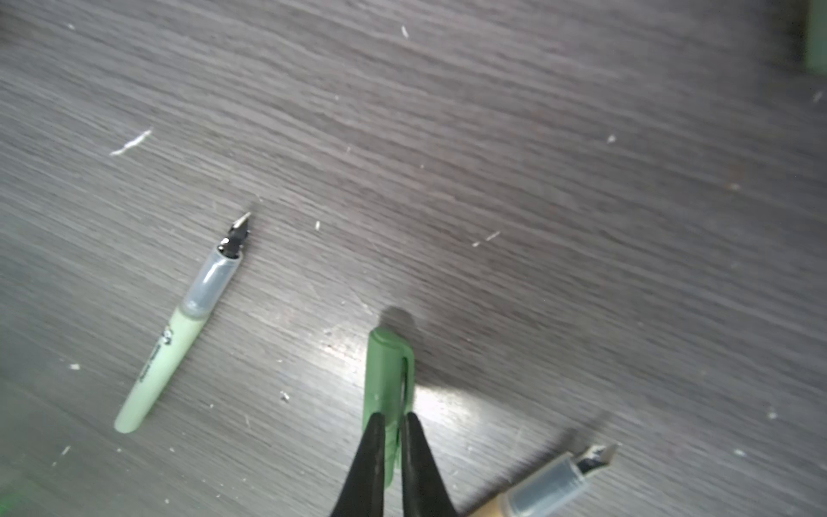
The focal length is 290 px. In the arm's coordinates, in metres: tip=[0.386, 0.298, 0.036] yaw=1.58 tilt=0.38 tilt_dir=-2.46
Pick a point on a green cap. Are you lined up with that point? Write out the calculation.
Green cap: at (388, 372)
Where the gripper would land: (399, 403)
Error right in the image ≈ -0.003 m
Error up in the image ≈ 0.013 m
Image right, in the arm's axes = (cos(yaw), sin(yaw)) = (cos(1.58), sin(1.58)) = (-0.009, 1.000)
Image up, in the arm's axes = (-sin(yaw), cos(yaw)) = (-1.000, -0.009)
Move = error right · image right + error up · image up = -0.003 · (-0.009, 1.000) + 0.013 · (-1.000, -0.009) = (-0.013, -0.003) m
Target = tip + move = (0.386, 0.298) + (-0.013, -0.003) = (0.373, 0.295) m
Distance to move = √((-0.013)² + (-0.003)²) = 0.013 m
Lined up (within 0.02 m)? 0.013 < 0.02, so yes
